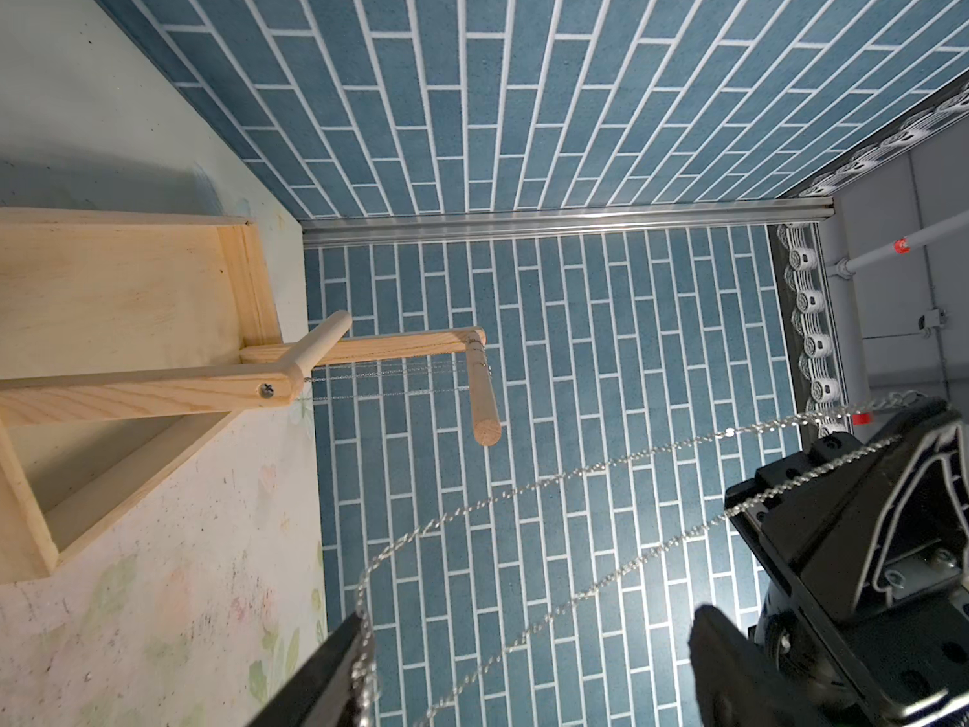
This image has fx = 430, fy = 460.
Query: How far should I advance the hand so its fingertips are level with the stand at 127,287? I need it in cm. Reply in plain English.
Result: To be level with the stand at 127,287, the gripper must still advance 23.2 cm.
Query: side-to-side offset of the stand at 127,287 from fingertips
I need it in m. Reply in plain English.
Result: The lateral move that lines the hand up with the stand at 127,287 is 0.282 m left.
